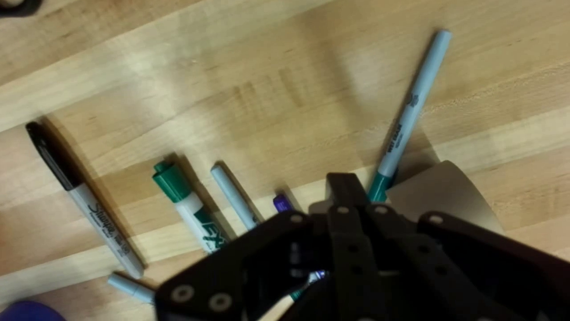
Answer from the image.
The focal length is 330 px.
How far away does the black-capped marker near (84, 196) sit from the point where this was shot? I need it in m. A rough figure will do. 0.23 m.
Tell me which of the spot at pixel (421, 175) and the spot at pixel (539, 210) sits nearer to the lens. The spot at pixel (421, 175).
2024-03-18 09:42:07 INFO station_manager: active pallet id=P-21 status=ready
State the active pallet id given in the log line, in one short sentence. The active pallet id is P-21.
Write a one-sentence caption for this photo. Several markers lie scattered on a wooden surface beneath a black robotic gripper.
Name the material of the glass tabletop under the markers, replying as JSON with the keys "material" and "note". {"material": "wood", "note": "The surface is light wood, not glass."}
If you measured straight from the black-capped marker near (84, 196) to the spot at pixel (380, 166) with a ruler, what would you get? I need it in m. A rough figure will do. 0.21 m.
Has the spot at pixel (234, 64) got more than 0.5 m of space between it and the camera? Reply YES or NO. NO.
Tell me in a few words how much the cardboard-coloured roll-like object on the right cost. Can't tell from the photo.
